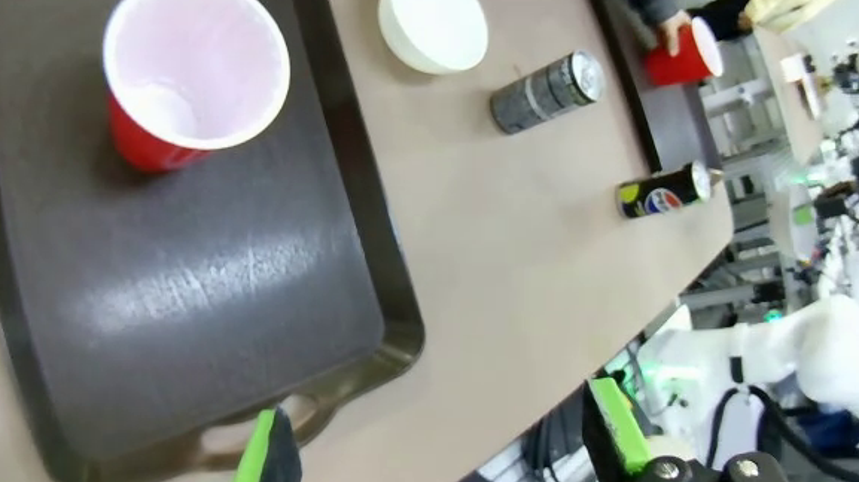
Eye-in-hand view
The straight-line distance between the red plastic cup at x=195, y=57 and the tray at x=176, y=302 is 0.160 m.
The estimated width of the can at x=569, y=84 is 0.047 m.
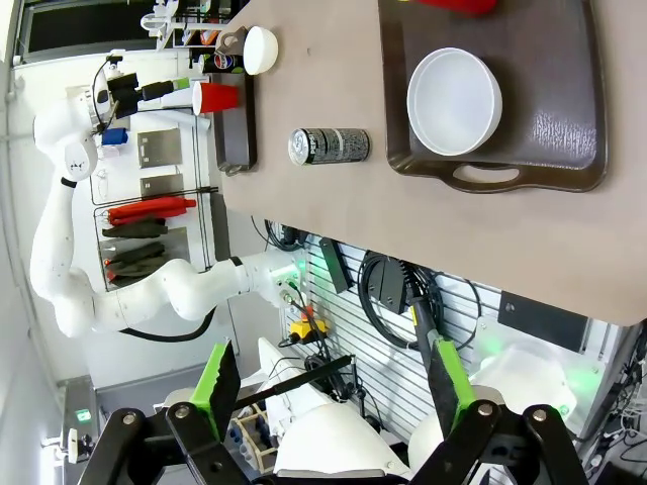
The straight-line distance between the can at x=310, y=146 and the tray at x=538, y=44 is 0.308 m.
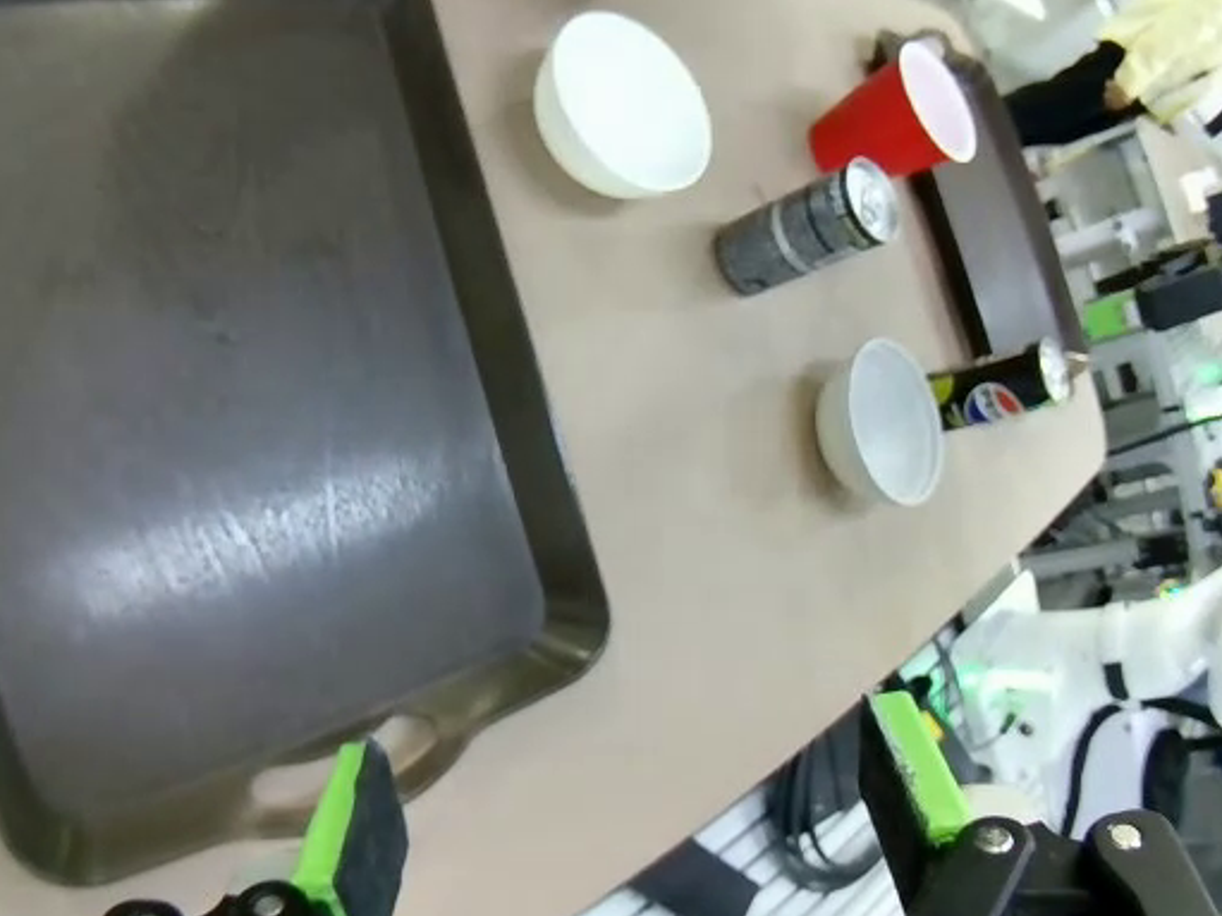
The straight-line distance between the red plastic cup at x=907, y=118 and the bowl at x=620, y=106 is 0.240 m.
